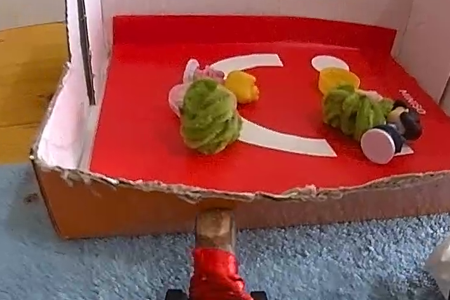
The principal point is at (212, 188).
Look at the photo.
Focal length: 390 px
Input: position of the green yarn ball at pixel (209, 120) wrt camera, x right, y down, z forward, units centimetres?
Output: -0.3, -4.2, 18.9
